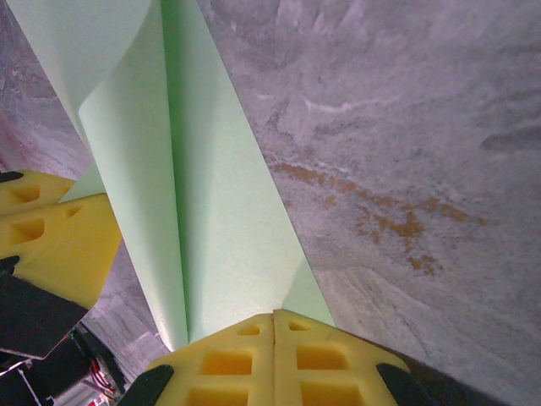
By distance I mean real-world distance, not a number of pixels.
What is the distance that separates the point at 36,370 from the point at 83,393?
0.243 feet

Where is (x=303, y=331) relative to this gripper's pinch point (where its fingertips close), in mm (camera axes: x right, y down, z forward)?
(7, -5, -14)

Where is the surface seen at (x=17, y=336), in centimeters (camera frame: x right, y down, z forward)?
(-8.8, 4.6, 11.3)

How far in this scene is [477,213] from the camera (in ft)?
0.151

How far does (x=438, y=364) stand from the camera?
0.062 m

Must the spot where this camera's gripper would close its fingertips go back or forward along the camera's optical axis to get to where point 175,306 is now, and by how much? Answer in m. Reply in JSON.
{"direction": "forward", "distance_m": 0.030}

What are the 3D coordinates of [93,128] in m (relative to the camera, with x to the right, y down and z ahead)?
(-0.042, -0.018, 0.078)

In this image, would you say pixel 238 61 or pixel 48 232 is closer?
pixel 238 61

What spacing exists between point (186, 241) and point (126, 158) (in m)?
0.037

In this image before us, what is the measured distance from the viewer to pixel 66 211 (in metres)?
0.115

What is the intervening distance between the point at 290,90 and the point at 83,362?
20.34 inches

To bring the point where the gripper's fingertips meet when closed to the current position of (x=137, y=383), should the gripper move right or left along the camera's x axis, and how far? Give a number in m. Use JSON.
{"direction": "left", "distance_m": 0.025}

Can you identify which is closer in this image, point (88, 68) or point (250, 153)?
point (250, 153)

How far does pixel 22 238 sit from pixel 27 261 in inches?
0.60

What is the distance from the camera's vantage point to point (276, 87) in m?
0.061

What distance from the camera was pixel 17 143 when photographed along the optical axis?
0.248 meters

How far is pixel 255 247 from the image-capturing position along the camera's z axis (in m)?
0.086

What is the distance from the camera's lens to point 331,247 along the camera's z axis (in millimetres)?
68

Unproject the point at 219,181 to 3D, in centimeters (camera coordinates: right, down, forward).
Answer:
(-1.3, -0.6, 8.4)

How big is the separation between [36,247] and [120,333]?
0.215 metres

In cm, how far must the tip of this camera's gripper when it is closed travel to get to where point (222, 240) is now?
2.9

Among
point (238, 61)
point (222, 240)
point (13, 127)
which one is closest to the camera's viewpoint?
point (238, 61)

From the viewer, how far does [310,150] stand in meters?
0.062

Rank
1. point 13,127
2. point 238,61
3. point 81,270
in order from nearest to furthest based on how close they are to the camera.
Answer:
point 238,61, point 81,270, point 13,127

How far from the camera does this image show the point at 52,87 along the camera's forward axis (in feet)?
0.469
